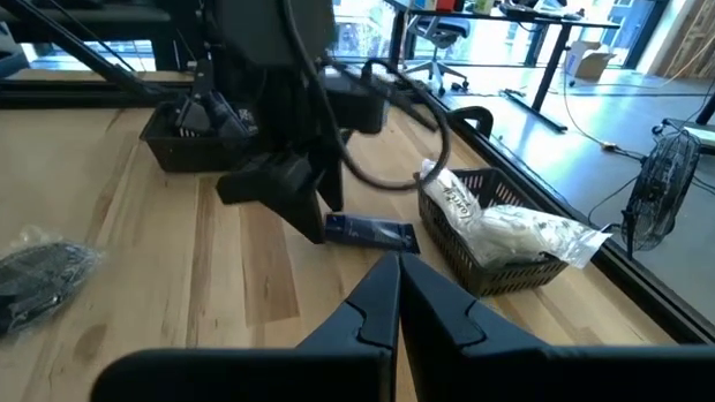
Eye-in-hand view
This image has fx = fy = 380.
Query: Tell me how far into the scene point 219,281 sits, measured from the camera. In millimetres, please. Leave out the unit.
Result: 332
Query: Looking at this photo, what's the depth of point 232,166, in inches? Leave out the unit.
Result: 18.6
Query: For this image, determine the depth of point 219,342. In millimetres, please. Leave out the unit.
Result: 283
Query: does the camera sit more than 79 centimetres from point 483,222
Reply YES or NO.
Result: NO
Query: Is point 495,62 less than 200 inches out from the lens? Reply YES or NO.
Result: YES
